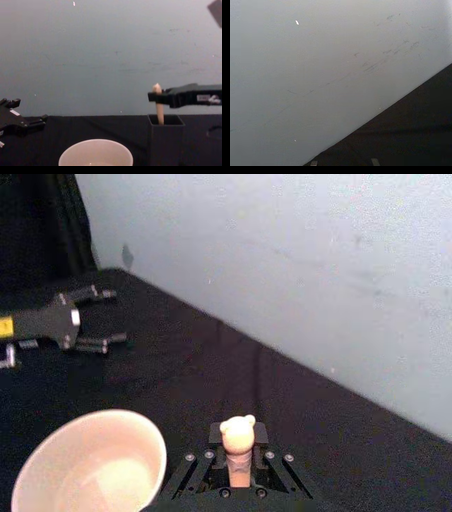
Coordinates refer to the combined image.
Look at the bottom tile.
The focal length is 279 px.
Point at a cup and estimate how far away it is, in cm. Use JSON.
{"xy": [152, 444], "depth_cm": 29.2}
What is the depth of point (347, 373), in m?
0.434
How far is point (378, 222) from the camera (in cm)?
31.6
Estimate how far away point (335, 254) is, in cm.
36.6
